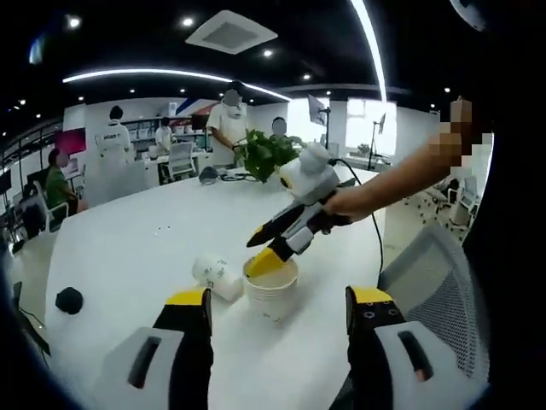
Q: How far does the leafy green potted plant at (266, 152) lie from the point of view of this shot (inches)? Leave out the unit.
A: 31.4
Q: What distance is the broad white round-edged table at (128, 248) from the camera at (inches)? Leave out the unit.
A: 15.0
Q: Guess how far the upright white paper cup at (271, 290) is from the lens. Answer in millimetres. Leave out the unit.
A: 199
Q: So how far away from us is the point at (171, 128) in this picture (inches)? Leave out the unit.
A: 171.2
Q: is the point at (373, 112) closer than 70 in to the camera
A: No
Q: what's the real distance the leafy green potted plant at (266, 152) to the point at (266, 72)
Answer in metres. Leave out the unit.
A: 4.503
